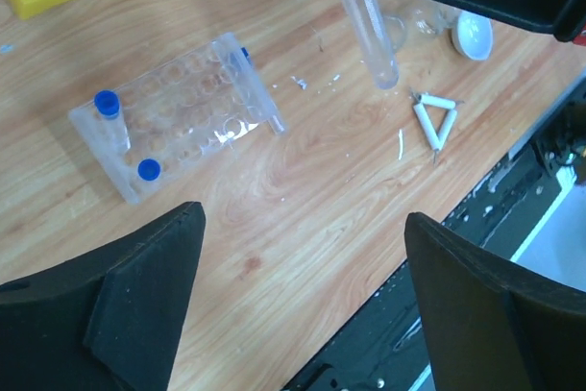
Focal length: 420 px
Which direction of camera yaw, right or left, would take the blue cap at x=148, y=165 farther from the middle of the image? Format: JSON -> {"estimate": "right"}
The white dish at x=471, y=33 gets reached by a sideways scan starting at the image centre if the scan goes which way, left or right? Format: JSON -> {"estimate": "right"}
